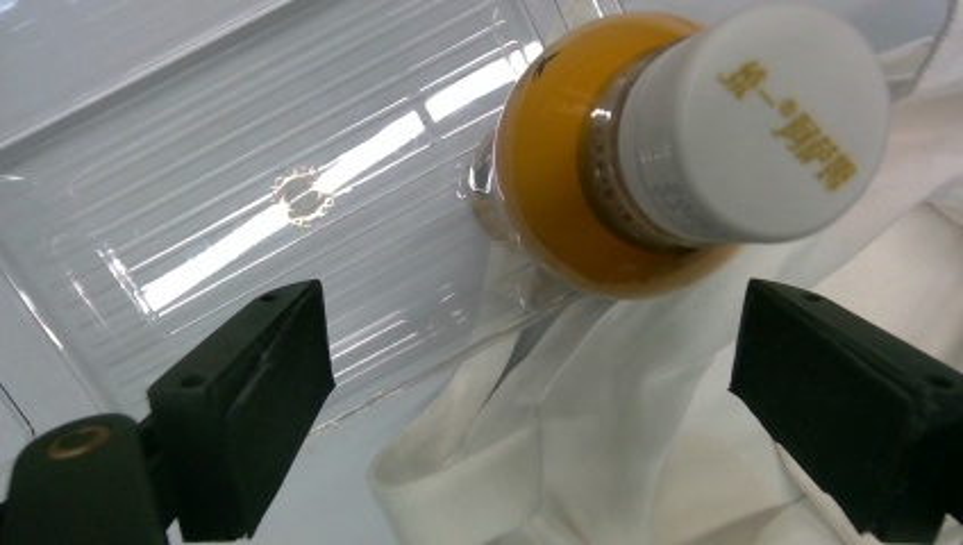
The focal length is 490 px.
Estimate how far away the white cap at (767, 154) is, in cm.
6.3
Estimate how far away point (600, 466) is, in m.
0.192
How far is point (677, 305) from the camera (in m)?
0.176
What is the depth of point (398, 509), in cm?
14.1
